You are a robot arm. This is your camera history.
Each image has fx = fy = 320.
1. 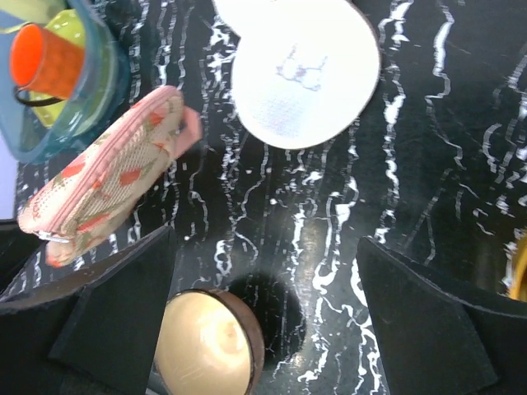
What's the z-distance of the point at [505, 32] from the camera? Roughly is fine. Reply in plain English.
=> I'd say 267 mm.
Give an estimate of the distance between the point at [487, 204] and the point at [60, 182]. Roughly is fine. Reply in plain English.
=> About 335 mm, straight-line.
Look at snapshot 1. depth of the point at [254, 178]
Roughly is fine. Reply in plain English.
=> Approximately 379 mm.
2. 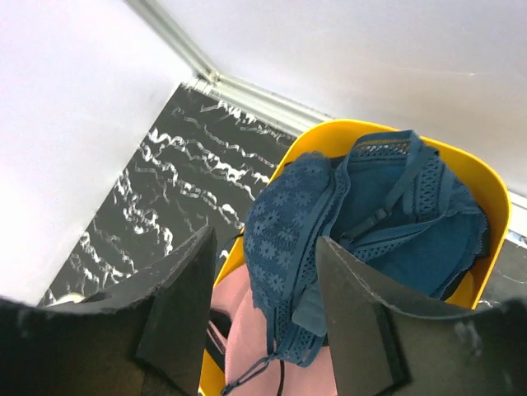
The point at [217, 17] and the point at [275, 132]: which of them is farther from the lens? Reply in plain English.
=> The point at [275, 132] is deeper.
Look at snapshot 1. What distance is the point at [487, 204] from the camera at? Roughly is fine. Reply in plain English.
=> It's 268 mm away.
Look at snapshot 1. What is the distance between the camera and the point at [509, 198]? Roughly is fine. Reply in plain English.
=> Somewhere near 261 mm.
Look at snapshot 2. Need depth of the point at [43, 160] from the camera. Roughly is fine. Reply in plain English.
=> Close to 549 mm.
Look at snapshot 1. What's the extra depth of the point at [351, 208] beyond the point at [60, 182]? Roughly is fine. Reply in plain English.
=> Just about 94 mm.
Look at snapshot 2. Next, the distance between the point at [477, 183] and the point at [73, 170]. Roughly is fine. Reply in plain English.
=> About 628 mm, straight-line.
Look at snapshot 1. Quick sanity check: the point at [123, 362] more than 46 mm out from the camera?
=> Yes.
